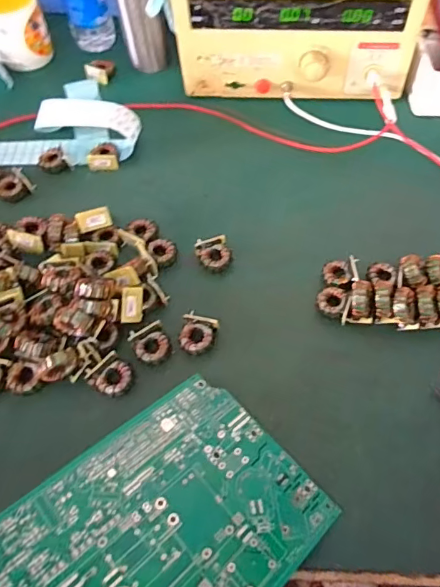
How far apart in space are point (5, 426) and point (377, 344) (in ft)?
1.188

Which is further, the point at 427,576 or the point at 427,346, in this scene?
the point at 427,346

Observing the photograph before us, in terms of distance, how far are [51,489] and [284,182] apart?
1.350 ft

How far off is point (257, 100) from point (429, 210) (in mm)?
296

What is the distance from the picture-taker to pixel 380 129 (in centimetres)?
60.9

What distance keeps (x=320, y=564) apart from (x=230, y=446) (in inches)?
4.54

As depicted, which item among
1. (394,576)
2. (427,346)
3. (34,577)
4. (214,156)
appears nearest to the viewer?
(34,577)

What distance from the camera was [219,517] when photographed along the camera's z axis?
39.1 centimetres

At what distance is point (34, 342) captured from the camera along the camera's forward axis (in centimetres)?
47.2

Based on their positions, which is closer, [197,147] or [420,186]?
[420,186]

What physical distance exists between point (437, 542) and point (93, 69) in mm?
718

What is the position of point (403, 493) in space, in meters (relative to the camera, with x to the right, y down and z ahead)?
(0.162, 0.175, 0.414)

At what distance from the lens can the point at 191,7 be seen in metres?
0.559

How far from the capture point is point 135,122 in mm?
610

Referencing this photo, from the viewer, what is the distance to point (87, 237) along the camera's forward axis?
1.771ft

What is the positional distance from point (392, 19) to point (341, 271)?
1.088 ft

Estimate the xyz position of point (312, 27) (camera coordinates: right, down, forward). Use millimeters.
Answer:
(118, -341, 568)

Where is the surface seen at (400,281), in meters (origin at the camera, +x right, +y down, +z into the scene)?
(0.194, -0.013, 0.488)

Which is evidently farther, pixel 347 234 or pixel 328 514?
pixel 347 234

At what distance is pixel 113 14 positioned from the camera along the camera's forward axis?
0.712 meters

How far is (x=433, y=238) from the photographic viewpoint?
1.771ft

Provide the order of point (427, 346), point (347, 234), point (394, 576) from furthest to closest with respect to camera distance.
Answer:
point (347, 234), point (427, 346), point (394, 576)

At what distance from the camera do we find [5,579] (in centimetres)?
34.6
